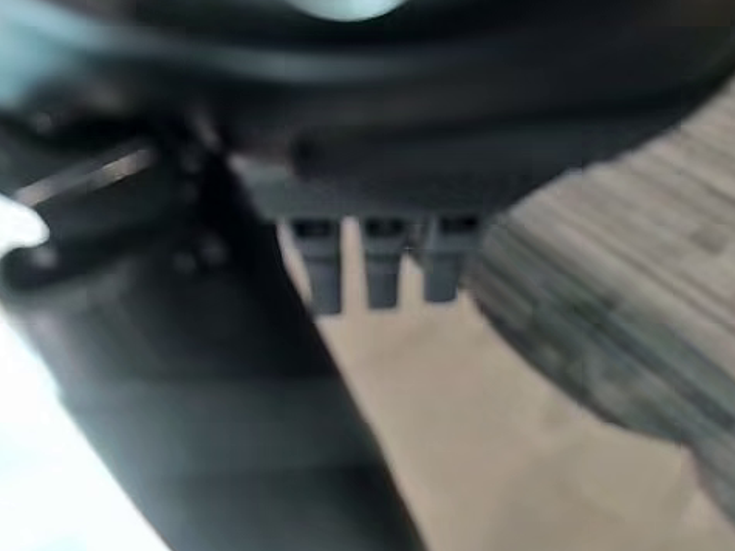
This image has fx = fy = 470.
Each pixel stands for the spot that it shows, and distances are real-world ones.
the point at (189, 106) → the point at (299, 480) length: 2.1 inches
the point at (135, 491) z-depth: 2.6 inches
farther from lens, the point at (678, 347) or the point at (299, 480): the point at (678, 347)
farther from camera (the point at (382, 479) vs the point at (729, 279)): the point at (729, 279)
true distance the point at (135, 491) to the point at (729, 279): 31.0 inches
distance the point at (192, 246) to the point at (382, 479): 1.9 inches
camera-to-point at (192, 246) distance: 2.3 inches
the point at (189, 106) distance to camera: 2.0 inches
